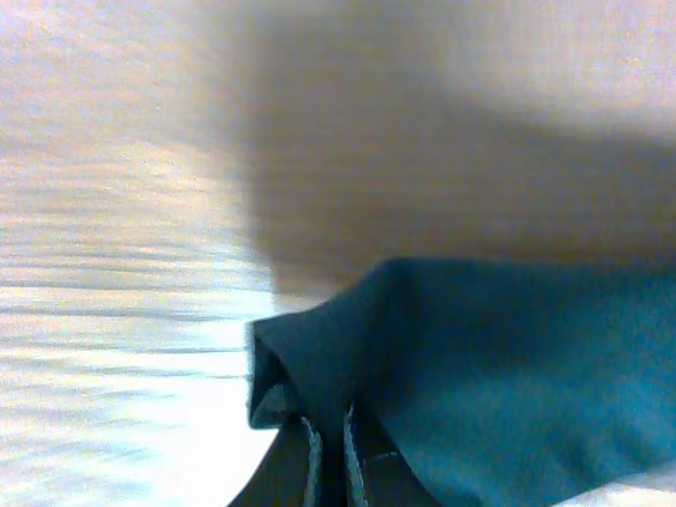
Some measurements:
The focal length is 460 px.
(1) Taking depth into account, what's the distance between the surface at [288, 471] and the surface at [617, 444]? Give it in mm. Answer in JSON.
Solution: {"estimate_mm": 153}
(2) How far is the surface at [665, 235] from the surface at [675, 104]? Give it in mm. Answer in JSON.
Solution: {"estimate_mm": 41}
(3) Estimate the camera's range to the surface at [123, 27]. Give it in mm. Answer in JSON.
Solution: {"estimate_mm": 144}
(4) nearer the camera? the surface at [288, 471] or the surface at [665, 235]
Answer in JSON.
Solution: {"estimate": "surface at [288, 471]"}
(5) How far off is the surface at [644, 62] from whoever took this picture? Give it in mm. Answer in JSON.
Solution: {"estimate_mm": 143}
